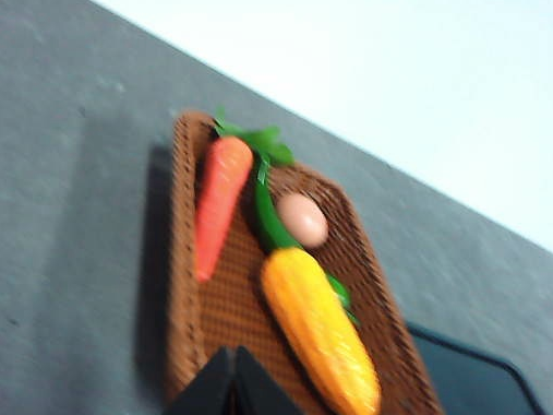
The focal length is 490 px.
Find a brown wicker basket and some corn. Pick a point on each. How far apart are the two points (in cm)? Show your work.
Brown wicker basket: pixel (220, 311), depth: about 36.0 cm
Corn: pixel (323, 338), depth: about 33.9 cm
Gap across the image: about 7.2 cm
Depth gap = 36.0 - 33.9 = 2.1 cm
Straight-line distance = sqrt(gap across the image^2 + depth gap^2) = sqrt(7.2^2 + 2.1^2) = 7.5 cm
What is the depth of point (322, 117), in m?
0.812
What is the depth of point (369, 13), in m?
0.708
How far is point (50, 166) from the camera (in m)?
0.387
